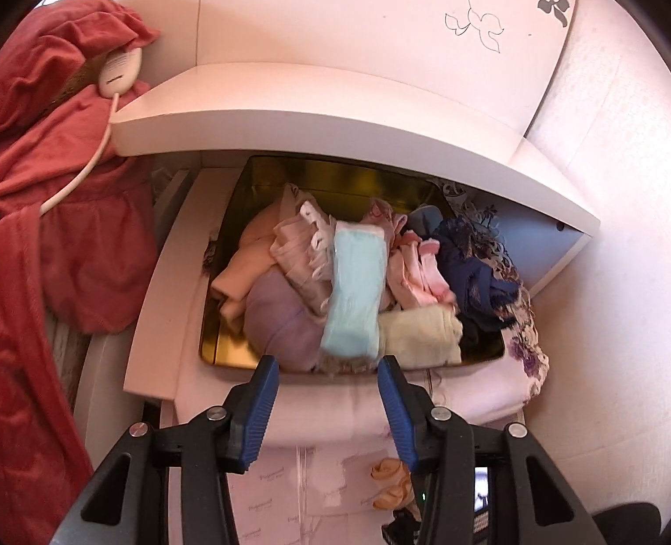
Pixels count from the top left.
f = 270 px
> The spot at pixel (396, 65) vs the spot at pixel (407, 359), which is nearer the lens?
spot at pixel (407, 359)
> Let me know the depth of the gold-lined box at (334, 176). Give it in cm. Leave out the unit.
37.3
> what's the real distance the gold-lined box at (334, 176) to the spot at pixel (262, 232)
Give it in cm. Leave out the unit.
16.4
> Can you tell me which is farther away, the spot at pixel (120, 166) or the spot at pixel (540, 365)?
spot at pixel (540, 365)
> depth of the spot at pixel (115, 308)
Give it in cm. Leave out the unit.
21.5
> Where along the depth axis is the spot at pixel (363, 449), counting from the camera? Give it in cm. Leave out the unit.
29.2
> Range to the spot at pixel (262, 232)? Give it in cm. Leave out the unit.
26.2
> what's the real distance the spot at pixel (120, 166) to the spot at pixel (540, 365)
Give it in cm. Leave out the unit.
53.7
